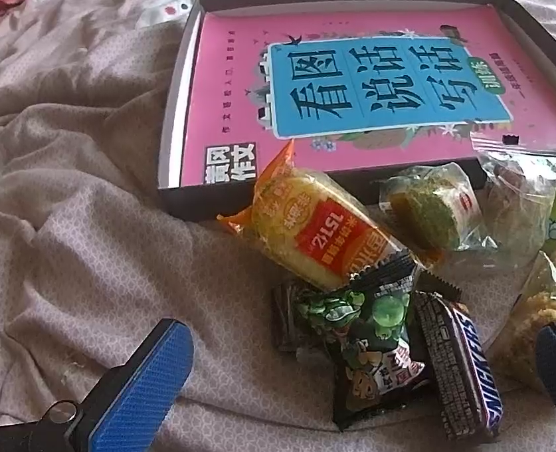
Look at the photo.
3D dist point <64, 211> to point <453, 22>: 351mm
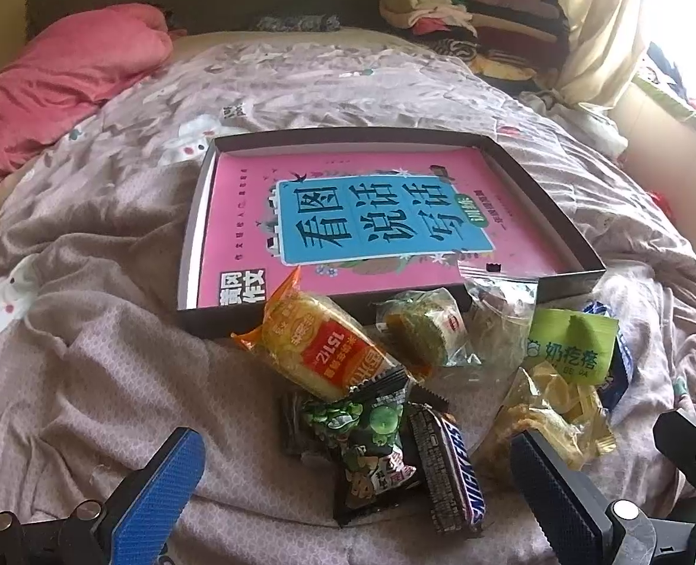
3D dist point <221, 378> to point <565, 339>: 204mm
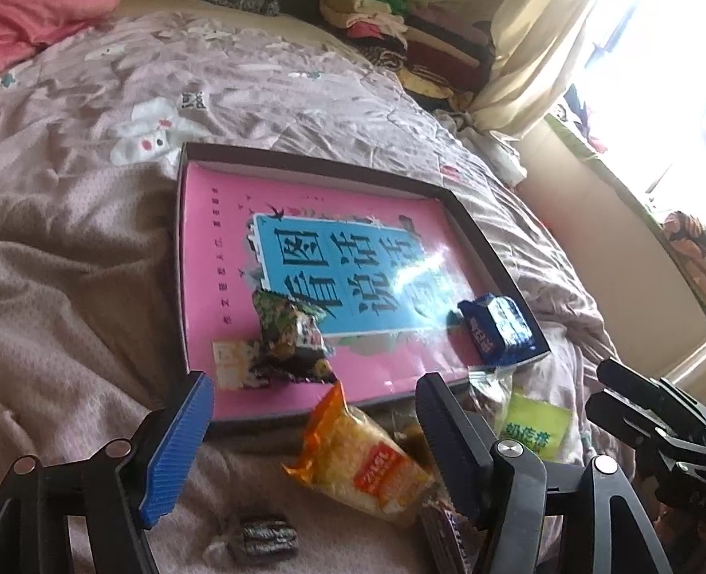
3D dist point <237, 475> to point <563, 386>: 325mm
